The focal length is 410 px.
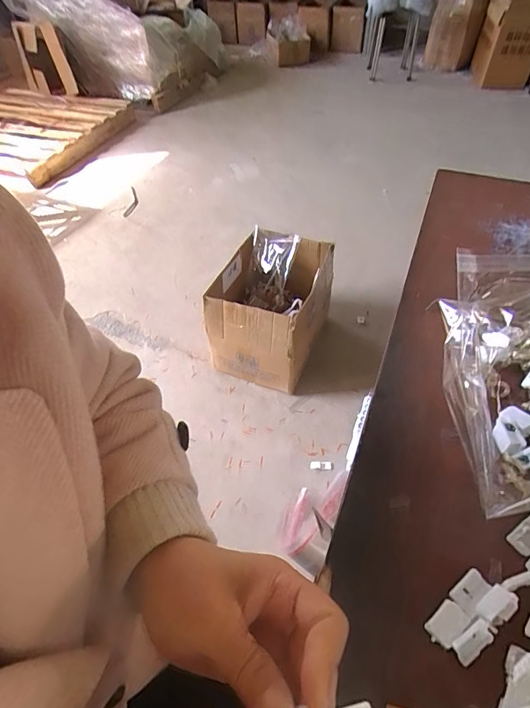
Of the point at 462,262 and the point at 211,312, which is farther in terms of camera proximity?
the point at 211,312

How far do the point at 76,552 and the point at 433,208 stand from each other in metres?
0.58

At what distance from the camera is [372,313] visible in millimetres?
1468

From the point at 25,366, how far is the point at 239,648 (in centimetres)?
18.3

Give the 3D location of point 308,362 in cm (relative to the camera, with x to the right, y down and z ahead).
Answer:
(14.5, 3.0, 135.9)

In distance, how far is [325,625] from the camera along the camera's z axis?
0.681 ft

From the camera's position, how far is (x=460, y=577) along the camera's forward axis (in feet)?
0.96

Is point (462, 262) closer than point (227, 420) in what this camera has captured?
Yes

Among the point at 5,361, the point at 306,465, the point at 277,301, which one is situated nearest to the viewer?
the point at 5,361

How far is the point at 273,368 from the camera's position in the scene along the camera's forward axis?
3.884ft

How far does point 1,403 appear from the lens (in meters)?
0.21

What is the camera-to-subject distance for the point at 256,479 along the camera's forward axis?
1.08 m

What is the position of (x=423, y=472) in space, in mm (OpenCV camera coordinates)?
(137, 103, 353)

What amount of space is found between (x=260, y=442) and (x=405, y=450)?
829 mm

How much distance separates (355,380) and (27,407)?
1.15m

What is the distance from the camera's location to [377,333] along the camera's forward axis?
1.43m

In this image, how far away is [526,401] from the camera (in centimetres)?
37.1

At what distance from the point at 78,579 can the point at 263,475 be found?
0.88 metres

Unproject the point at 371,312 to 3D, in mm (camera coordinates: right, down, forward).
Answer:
(382, -149, 1464)

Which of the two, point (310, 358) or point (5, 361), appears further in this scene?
point (310, 358)

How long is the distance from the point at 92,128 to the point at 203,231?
1227 millimetres

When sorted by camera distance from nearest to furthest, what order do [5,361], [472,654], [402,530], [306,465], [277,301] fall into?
1. [5,361]
2. [472,654]
3. [402,530]
4. [306,465]
5. [277,301]

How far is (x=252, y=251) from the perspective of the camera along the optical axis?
4.343ft
